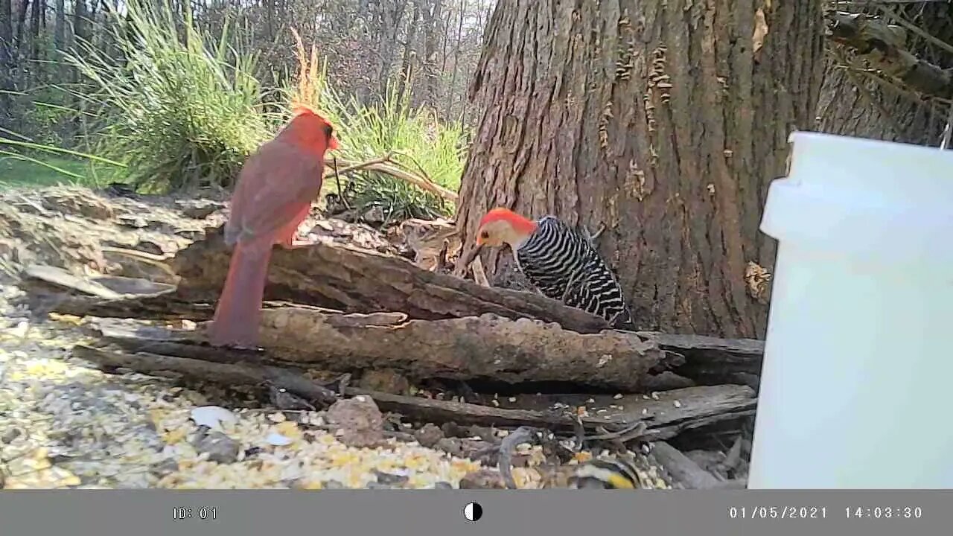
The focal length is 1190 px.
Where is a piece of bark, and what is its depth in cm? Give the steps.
Location: (450, 412)
Edges: (74, 350), (750, 412)
Size in the image = √((750 - 74)² + (412 - 350)²) = 679 px
Physical size ≈ 53.6 cm
Distance = focal length × physical size / size in the image = 1190 × 53.6 / 679 = 93.9 cm
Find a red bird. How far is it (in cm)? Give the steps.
Location: (269, 219)
Edges: (221, 343), (309, 109)
Size in the image = √((309 - 221)² + (343 - 109)²) = 250 px
Physical size ≈ 19.9 cm
Distance = focal length × physical size / size in the image = 1190 × 19.9 / 250 = 94.7 cm
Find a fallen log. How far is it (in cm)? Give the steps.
Location: (666, 373)
Edges: (54, 304), (758, 367)
Size in the image = √((758 - 54)² + (367 - 304)²) = 707 px
Physical size ≈ 58.6 cm
Distance = focal length × physical size / size in the image = 1190 × 58.6 / 707 = 98.6 cm
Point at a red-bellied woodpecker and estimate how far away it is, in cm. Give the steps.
Location: (558, 263)
Edges: (488, 214), (631, 315)
Size in the image = √((631 - 488)² + (315 - 214)²) = 175 px
Physical size ≈ 15.0 cm
Distance = focal length × physical size / size in the image = 1190 × 15.0 / 175 = 102.0 cm
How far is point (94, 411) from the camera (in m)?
0.900
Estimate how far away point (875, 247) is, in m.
0.760
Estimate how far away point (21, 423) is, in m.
0.900
